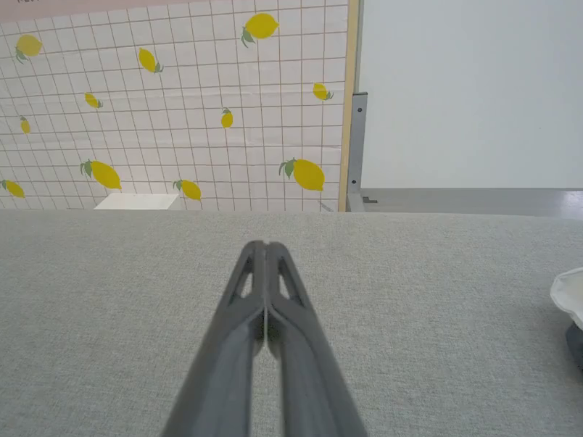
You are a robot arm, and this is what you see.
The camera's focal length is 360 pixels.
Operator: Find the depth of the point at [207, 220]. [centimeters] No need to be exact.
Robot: 44 centimeters
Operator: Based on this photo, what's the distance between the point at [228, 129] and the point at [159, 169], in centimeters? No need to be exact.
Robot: 24 centimeters
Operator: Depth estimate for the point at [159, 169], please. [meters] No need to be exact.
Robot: 0.98 meters
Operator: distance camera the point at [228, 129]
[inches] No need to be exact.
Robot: 36 inches
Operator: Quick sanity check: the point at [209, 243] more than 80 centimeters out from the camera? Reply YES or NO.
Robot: NO
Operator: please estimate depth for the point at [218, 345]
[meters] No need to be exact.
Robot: 0.07 meters
